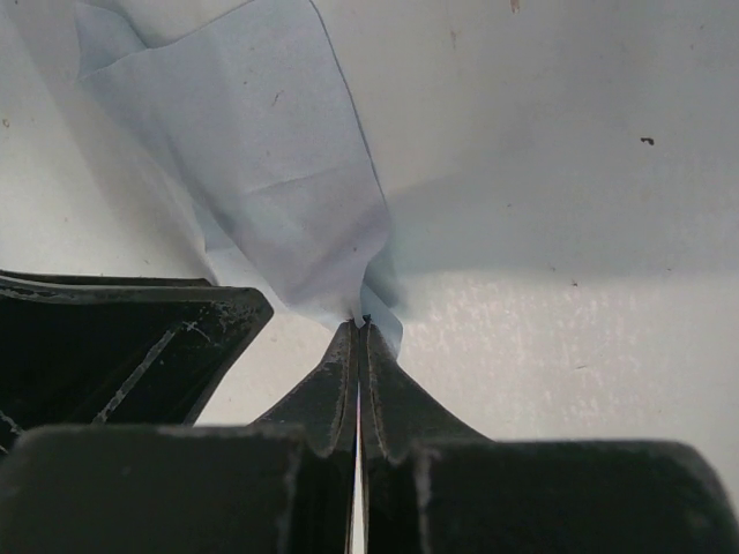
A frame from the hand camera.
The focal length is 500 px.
Depth estimate for pixel (171,39), please.
[A] 16 centimeters
[B] 8 centimeters
-> A
Depth-wise, which is further back, pixel (308,297) or pixel (133,255)?
[A] pixel (133,255)
[B] pixel (308,297)
-> A
Which object has the greater depth, pixel (609,88) or pixel (557,246)?
[A] pixel (609,88)
[B] pixel (557,246)
-> B
Is pixel (636,444) further away from the camera than pixel (527,49)?
[A] Yes
[B] No
-> B
